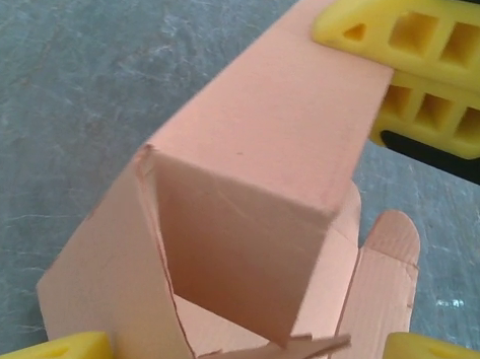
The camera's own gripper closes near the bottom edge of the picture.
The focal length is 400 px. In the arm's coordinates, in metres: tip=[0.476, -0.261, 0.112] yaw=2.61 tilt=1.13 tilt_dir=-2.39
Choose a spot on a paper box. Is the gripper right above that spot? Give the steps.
Paper box: at (257, 161)
Going straight down, the gripper lands at: (246, 350)
Gap right in the picture ~ -0.016 m (as if seen from straight overhead; perspective puts the point's pixel right of the landing spot)
Gap up in the picture ~ 0.025 m
Picture right, in the arm's axes = (cos(yaw), sin(yaw)) = (cos(2.61), sin(2.61)) = (-0.862, 0.507)
Picture up, in the arm's axes = (-sin(yaw), cos(yaw)) = (-0.507, -0.862)
Move = gap right * picture right + gap up * picture up = -0.016 * (-0.862, 0.507) + 0.025 * (-0.507, -0.862) = (0.001, -0.030) m
Goal = tip + move = (0.476, -0.261) + (0.001, -0.030) = (0.477, -0.291) m
Length of the move = sqrt(0.001**2 + (-0.030)**2) = 0.030 m
Lined up (within 0.02 m)? 0.030 >= 0.02, so no
